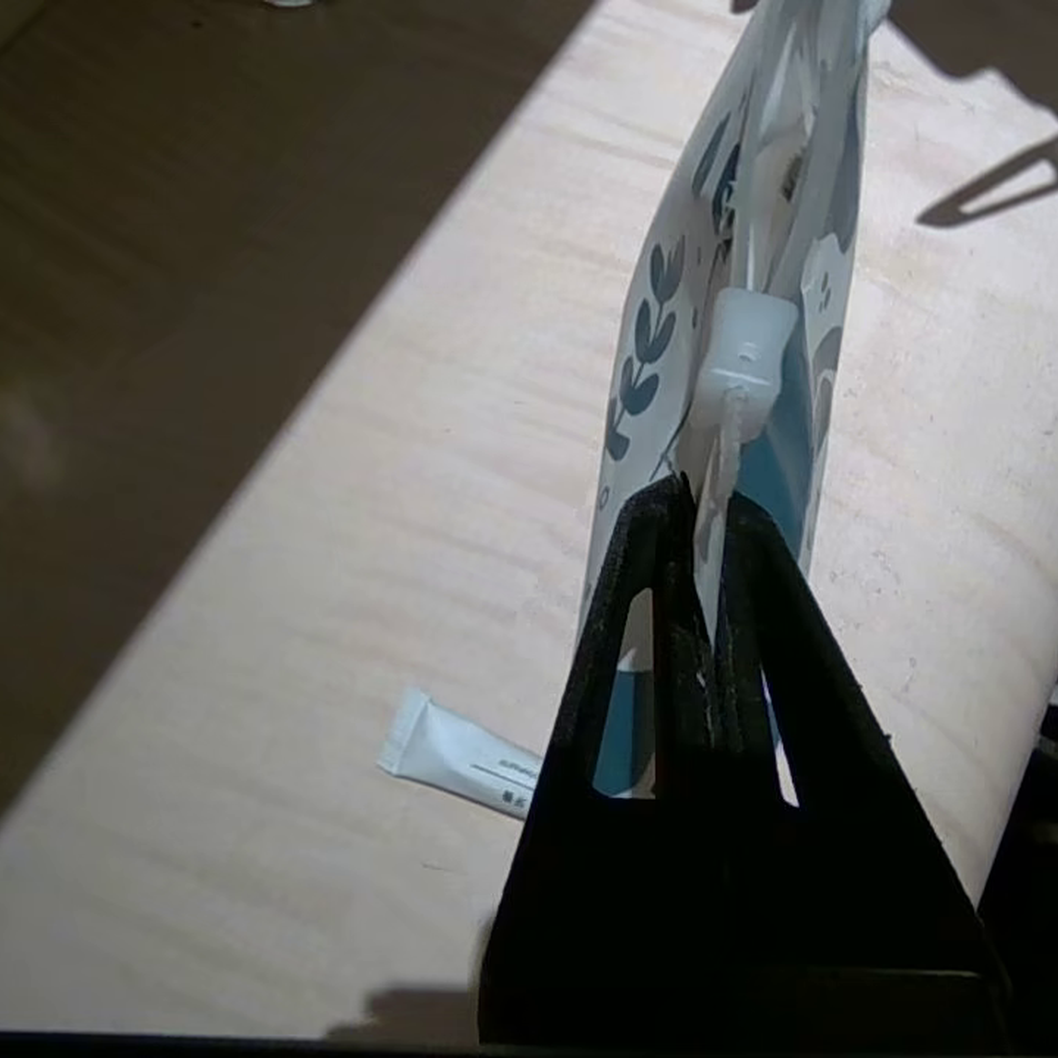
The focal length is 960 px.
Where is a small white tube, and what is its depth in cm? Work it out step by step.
Position in the image: (460, 760)
Edge pixels: (450, 793), (474, 723)
Apparent size = sqrt((474 - 450)^2 + (793 - 723)^2) = 74 px
Physical size ≈ 1.6 cm
Depth = focal length * physical size / apparent size = 960 * 1.6 / 74 = 20.8 cm
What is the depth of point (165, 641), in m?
0.224
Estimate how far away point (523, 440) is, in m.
0.248
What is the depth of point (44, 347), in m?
0.253
